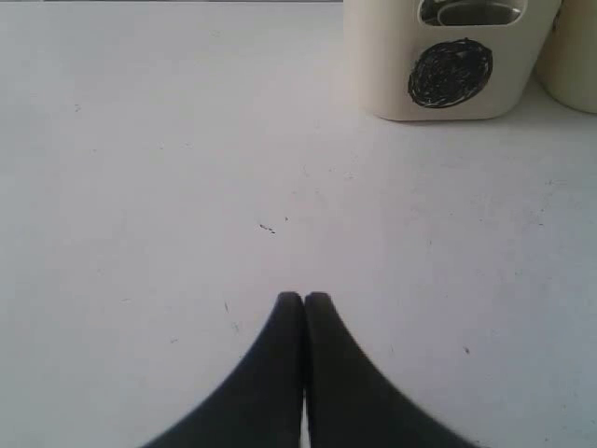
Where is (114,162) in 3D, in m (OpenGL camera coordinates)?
(-0.150, 0.033, -0.378)

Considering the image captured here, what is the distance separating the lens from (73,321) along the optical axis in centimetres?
26.1

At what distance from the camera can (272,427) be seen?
0.063 meters

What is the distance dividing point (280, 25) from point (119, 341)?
0.481 metres

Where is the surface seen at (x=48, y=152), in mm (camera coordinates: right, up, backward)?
(-209, 43, -390)

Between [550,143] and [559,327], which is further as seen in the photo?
[550,143]

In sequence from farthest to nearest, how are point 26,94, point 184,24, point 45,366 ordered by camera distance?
1. point 184,24
2. point 26,94
3. point 45,366

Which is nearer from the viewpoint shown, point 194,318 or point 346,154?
point 194,318

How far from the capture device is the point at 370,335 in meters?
0.254

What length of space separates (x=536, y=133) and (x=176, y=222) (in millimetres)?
319

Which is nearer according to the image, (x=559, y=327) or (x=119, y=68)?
(x=559, y=327)

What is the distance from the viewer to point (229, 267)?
0.292 m

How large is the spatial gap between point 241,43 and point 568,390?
488 mm

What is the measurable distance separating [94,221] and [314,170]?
6.61 inches

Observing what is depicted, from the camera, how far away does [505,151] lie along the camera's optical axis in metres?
0.392

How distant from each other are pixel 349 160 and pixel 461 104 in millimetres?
115

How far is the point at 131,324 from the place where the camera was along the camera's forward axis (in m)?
0.260

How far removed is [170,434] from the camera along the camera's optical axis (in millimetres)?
62

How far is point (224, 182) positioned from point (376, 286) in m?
0.147

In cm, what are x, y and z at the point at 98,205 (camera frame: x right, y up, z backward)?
(-14.5, -0.2, -33.7)

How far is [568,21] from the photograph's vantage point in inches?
15.94

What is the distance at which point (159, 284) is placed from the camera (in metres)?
0.281

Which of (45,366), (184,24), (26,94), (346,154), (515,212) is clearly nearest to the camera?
(45,366)
